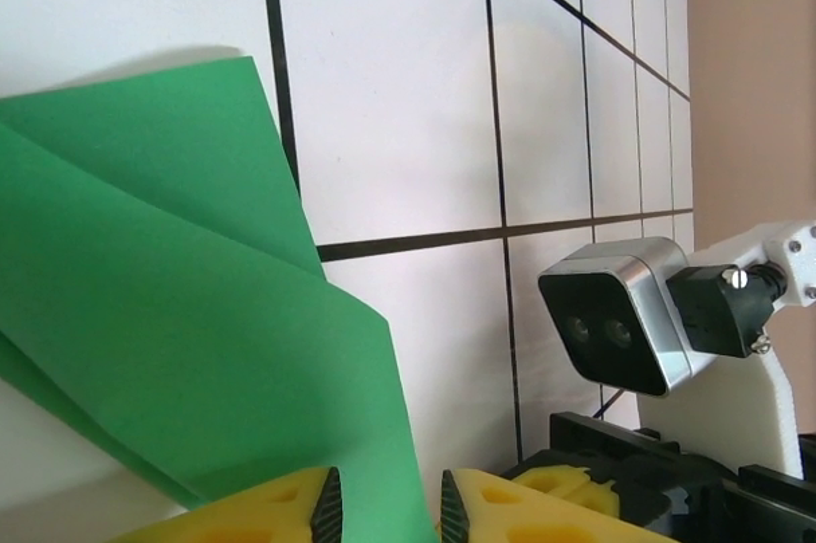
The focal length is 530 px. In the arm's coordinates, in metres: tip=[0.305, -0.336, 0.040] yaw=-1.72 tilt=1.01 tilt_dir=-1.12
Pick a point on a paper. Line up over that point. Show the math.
Paper: pixel (159, 270)
Where the gripper would land: (300, 469)
Error right in the image ~ -0.031 m
Error up in the image ~ 0.038 m
Image right, in the arm's axes = (cos(yaw), sin(yaw)) = (cos(-1.72), sin(-1.72)) = (-0.149, -0.989)
Image up, in the arm's axes = (-sin(yaw), cos(yaw)) = (0.989, -0.149)
Move = error right * image right + error up * image up = -0.031 * (-0.149, -0.989) + 0.038 * (0.989, -0.149) = (0.042, 0.025) m
Target = tip + move = (0.305, -0.336) + (0.042, 0.025) = (0.347, -0.311) m
Length of the move = sqrt(0.042**2 + 0.025**2) = 0.049 m
Lined up already (within 0.02 m)? 0.049 >= 0.02, so no
